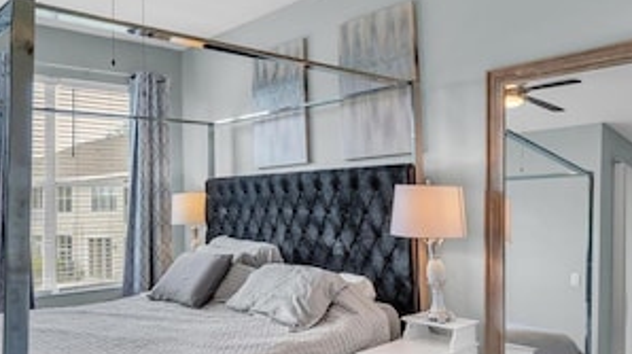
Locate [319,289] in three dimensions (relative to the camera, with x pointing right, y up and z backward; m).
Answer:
(0.01, -0.58, -2.78)

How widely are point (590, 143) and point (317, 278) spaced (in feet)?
4.58

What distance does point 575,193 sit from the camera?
8.45ft

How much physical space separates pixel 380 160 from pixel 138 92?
7.47ft

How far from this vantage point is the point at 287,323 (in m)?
2.69

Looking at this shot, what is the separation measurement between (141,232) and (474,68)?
2.79m

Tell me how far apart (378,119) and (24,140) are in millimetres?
2196

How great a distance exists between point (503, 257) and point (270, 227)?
159cm

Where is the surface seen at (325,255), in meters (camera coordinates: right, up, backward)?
(0.05, -0.49, -3.39)

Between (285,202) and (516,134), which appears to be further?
(285,202)

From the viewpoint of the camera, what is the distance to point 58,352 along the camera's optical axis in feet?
7.20

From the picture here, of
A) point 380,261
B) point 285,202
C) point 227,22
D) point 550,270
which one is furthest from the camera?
point 227,22

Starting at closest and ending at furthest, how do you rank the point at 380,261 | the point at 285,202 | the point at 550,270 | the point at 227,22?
the point at 550,270
the point at 380,261
the point at 285,202
the point at 227,22

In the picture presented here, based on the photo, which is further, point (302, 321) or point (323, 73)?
point (323, 73)

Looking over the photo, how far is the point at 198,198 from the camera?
4.34 m

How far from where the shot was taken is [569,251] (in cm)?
257

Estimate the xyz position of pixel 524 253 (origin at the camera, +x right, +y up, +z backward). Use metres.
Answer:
(0.98, -0.38, -2.71)

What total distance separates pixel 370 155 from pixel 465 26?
2.89 feet

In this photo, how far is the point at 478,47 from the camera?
2999 millimetres

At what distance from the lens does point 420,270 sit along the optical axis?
3045mm

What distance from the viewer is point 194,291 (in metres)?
3.27

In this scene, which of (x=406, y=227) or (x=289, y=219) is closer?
(x=406, y=227)

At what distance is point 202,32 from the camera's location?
15.4 ft
